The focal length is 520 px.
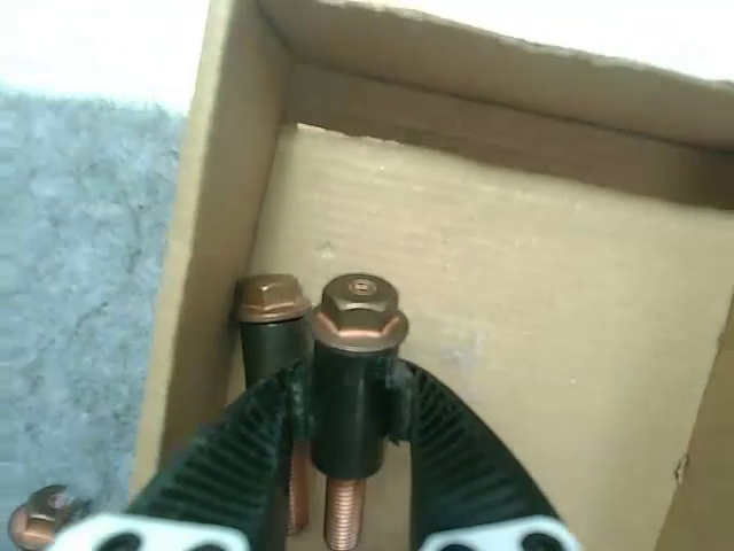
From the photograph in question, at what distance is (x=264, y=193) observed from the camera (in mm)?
146

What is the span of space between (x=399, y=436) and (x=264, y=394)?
0.031 meters

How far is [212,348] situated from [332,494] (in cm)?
4.5

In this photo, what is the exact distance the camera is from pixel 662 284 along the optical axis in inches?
6.03

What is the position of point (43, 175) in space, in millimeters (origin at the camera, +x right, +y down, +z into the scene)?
(-95, -28, 146)

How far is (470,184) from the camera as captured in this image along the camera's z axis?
14.8 centimetres

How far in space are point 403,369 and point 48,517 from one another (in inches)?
4.43

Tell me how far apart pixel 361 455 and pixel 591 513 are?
90 millimetres

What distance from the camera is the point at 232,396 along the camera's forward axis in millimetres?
152

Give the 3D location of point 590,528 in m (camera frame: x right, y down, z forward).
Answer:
(0.065, 0.079, 0.162)

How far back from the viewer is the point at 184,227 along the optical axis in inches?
3.84

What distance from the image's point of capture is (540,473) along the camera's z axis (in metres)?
0.159

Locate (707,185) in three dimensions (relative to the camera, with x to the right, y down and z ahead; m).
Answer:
(0.094, -0.026, 0.150)

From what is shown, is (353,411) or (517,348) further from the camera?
(517,348)

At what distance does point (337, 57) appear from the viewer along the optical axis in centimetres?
12.9

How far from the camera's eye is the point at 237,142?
11.3 cm

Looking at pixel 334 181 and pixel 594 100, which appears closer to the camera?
pixel 594 100

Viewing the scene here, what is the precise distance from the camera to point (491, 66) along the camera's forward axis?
4.48 inches

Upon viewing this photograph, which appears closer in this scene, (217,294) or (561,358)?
(217,294)

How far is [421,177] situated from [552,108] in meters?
0.039

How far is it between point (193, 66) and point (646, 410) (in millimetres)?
166
